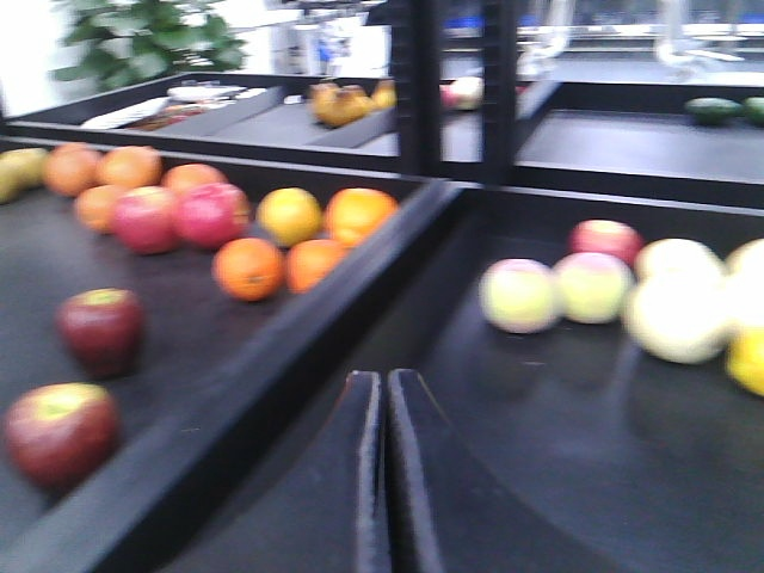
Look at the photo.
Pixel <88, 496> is 0.074 m above the shelf.
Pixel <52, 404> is 0.084 m above the shelf.
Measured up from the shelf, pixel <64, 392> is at 0.084 m.
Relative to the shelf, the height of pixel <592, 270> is 0.058 m.
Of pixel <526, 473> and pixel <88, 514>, pixel <88, 514> is higher.
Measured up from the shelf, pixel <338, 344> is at 0.044 m.
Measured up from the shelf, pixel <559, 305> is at 0.024 m.
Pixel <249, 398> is 0.074 m above the shelf.
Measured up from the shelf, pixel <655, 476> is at 0.000 m.
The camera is 0.357 m above the shelf.
